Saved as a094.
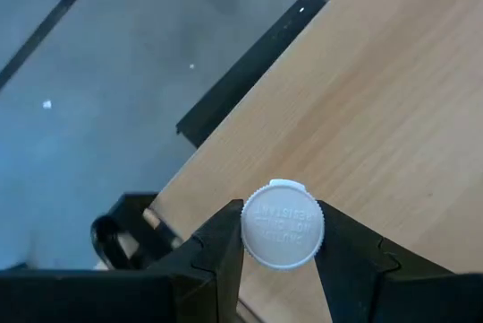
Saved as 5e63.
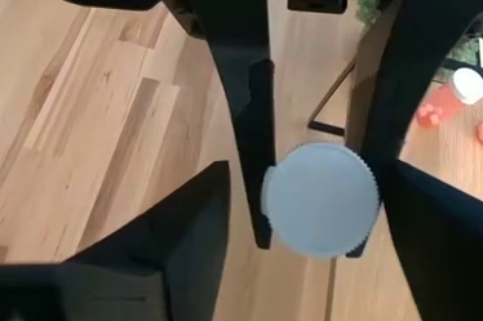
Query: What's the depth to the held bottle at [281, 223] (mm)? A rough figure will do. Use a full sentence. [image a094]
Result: The distance between the lens and the held bottle at [281, 223] is 90 millimetres.
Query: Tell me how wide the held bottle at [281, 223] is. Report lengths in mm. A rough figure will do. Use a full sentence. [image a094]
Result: From the image, the width of the held bottle at [281, 223] is estimated at 26 millimetres.
